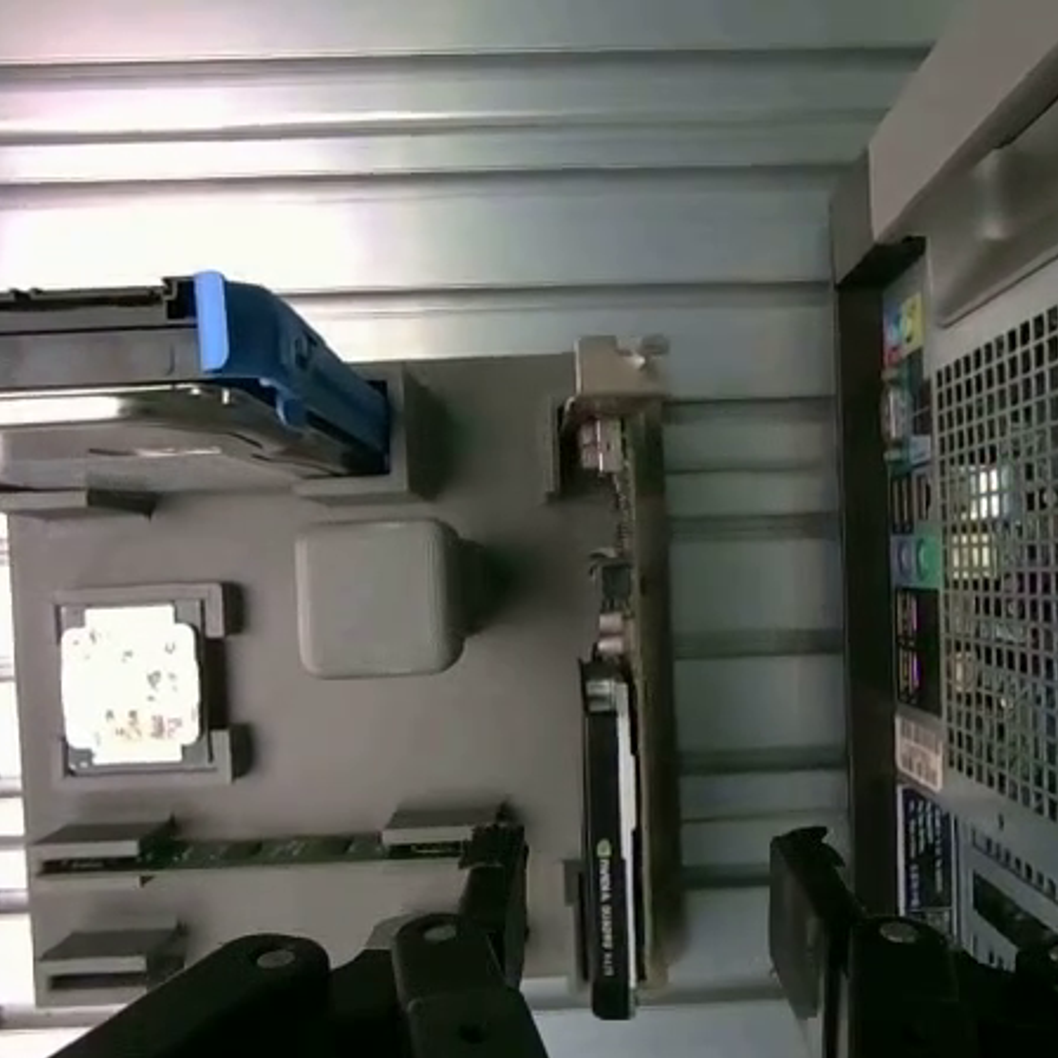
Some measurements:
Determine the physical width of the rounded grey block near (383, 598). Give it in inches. 1.2 in
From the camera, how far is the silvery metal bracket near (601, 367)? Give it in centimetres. 18.9 cm
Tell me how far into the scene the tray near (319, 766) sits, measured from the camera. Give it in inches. 12.2 in
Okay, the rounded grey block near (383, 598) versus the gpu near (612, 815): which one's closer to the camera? the rounded grey block
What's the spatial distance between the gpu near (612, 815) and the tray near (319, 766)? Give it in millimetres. 121 mm
